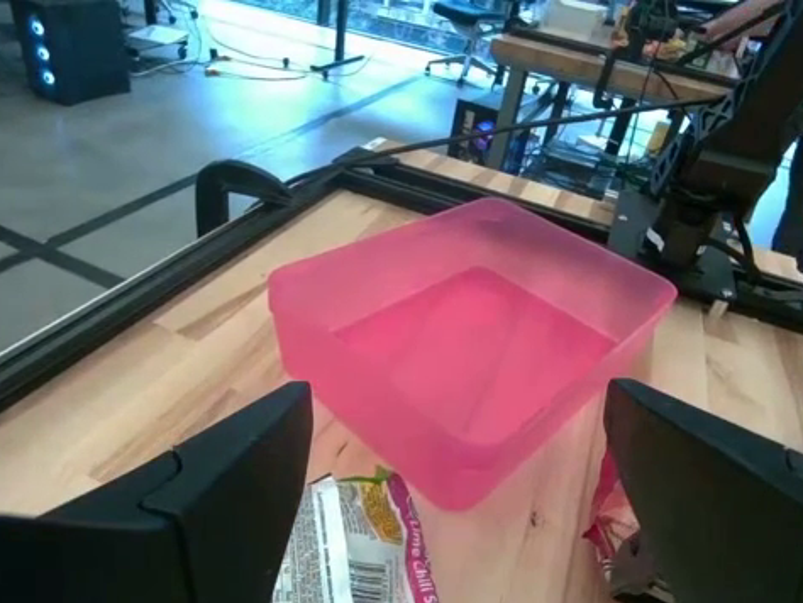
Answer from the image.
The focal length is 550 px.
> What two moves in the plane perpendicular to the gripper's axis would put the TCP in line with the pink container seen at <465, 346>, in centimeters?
2.5 to the right; 11.7 down
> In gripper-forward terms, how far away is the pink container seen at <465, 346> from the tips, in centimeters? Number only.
29.6
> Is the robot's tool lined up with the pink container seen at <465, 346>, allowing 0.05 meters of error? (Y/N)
N
